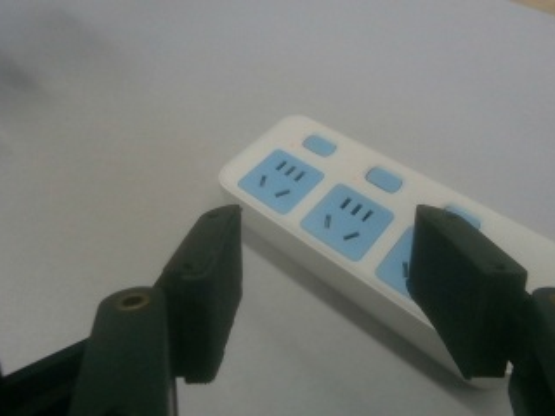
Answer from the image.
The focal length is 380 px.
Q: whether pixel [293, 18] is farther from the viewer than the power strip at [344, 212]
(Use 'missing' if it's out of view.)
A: yes
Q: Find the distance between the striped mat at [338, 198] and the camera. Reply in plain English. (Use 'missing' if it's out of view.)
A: missing
